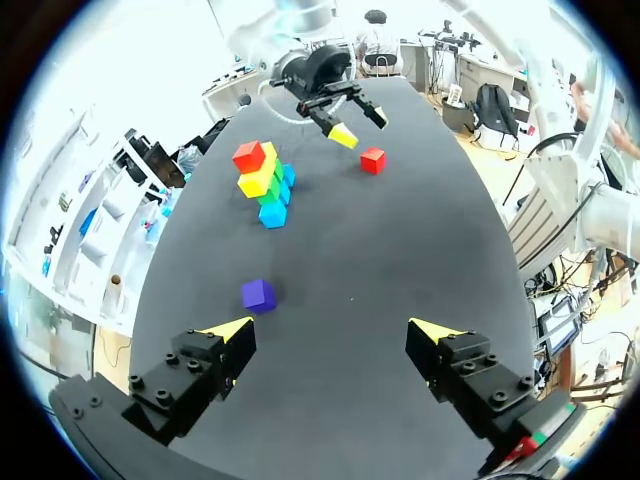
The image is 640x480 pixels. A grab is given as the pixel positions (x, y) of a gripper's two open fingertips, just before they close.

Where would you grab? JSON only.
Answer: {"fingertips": [[244, 315], [281, 281]]}

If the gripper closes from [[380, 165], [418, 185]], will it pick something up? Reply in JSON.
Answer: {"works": false, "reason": "finger_hits_object"}

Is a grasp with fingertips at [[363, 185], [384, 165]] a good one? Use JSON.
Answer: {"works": false, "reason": "finger_hits_object"}

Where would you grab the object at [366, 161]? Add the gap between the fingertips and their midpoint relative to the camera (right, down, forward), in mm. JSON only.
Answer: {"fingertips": [[358, 156], [393, 171]], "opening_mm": 74, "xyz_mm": [78, -138, 332]}

